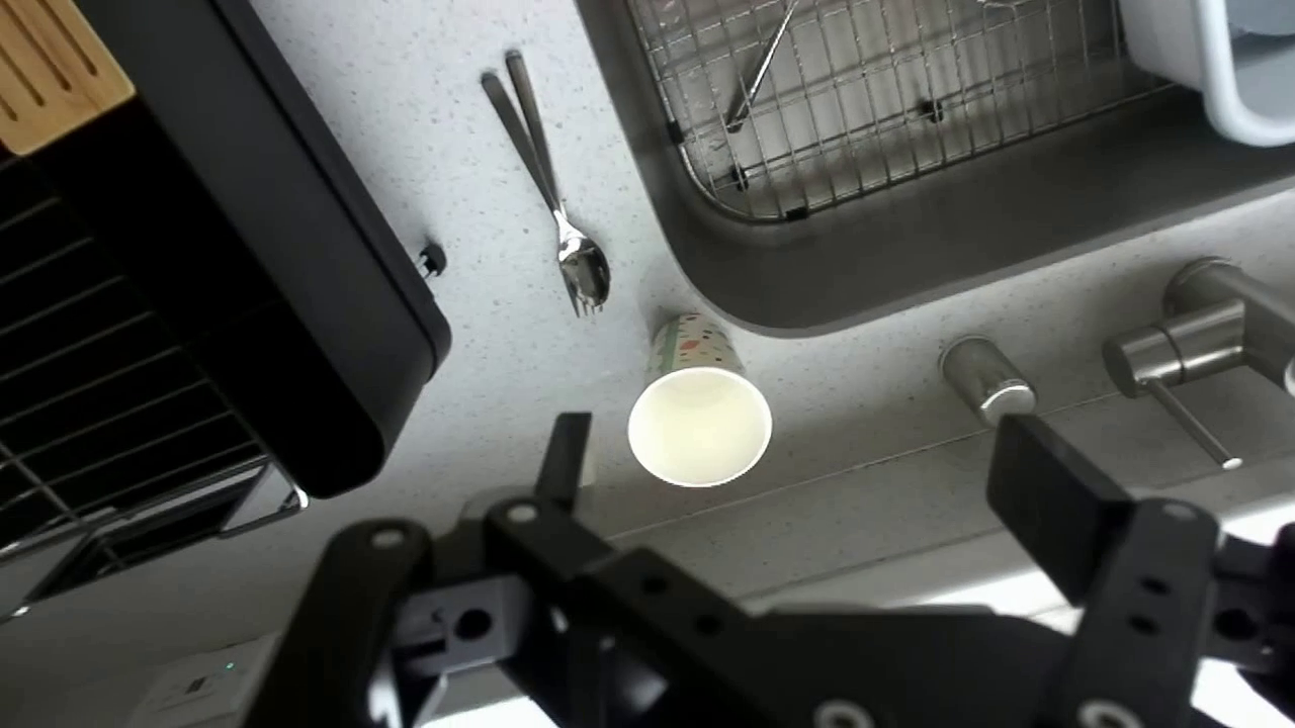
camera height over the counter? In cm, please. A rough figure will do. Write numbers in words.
fifty centimetres

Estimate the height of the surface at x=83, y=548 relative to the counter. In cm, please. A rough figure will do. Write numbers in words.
twelve centimetres

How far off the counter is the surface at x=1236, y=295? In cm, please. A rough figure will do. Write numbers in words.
five centimetres

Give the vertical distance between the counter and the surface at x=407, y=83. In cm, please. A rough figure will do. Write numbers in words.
zero centimetres

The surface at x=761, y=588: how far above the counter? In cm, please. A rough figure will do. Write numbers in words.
ten centimetres

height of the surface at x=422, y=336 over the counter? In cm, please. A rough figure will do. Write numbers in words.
nine centimetres

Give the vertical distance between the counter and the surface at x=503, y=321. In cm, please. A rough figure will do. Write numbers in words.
zero centimetres

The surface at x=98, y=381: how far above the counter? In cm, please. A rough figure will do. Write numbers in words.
nine centimetres

